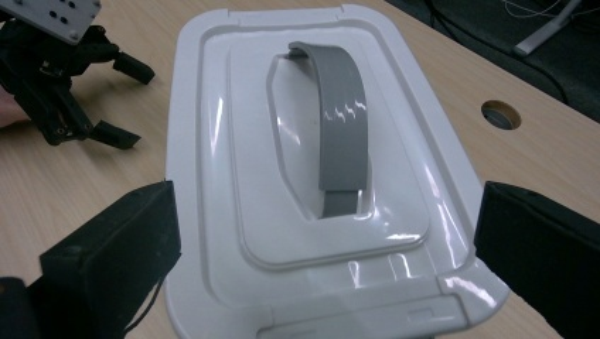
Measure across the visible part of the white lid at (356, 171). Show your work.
Real size ≈ 17.1 cm
Endpoints: (166, 171), (473, 171)
Size in the image = 473 − 166 = 307 px
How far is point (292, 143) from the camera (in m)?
0.179
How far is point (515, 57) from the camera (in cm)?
143.2
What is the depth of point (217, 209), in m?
0.158
